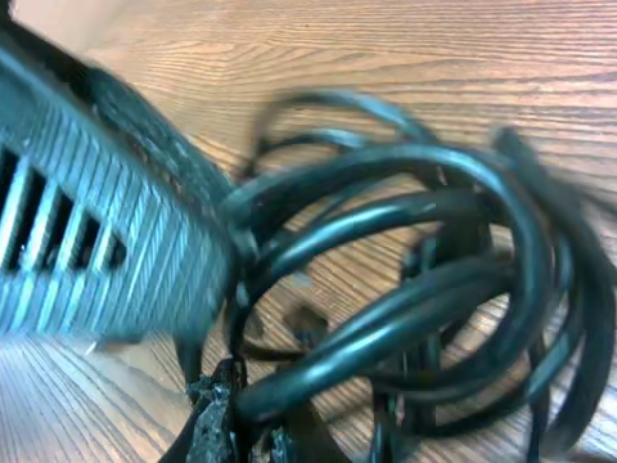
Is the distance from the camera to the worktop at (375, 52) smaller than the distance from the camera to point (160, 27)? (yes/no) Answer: Yes
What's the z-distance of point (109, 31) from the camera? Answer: About 73.6 centimeters
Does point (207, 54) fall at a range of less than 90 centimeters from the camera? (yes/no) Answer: Yes
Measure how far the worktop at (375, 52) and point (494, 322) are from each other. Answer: About 23.3 centimeters
